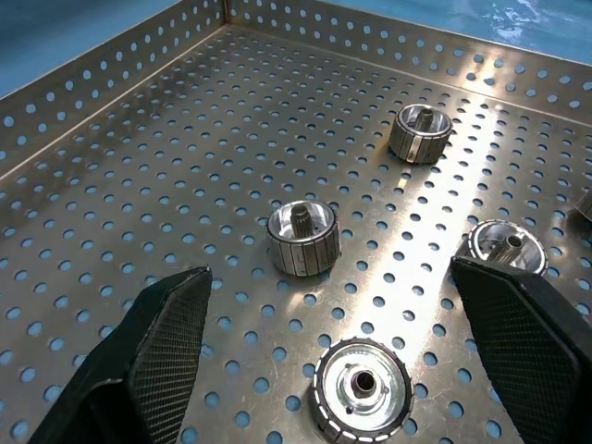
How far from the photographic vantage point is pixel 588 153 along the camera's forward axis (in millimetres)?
275

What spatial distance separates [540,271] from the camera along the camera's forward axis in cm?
17.9

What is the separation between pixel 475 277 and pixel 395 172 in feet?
0.56

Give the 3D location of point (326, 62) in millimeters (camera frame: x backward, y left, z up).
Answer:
(-332, -27, 148)

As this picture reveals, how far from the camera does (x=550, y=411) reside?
64 mm

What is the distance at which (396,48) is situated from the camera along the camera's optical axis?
323 mm

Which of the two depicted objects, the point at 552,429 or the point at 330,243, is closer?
the point at 552,429

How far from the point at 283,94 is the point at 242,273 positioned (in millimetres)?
169

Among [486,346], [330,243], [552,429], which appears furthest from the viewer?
[330,243]

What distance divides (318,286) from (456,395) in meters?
0.08

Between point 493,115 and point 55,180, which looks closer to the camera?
point 55,180

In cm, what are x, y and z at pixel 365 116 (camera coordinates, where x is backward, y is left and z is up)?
(-28.9, -5.5, 8.5)

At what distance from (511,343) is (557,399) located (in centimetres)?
1.4

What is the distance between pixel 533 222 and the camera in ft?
0.76

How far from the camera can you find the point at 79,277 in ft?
0.65

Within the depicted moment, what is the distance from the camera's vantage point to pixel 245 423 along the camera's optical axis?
0.16m

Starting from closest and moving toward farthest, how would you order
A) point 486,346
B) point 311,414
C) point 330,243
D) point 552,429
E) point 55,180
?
point 552,429
point 486,346
point 311,414
point 330,243
point 55,180

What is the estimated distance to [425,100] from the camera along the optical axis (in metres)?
0.31

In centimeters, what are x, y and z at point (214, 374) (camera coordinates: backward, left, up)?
(-17.0, 3.9, -7.1)

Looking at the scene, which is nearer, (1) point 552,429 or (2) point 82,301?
(1) point 552,429

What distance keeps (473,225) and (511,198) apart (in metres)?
0.04

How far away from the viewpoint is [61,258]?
0.20 meters

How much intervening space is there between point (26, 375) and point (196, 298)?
134 mm
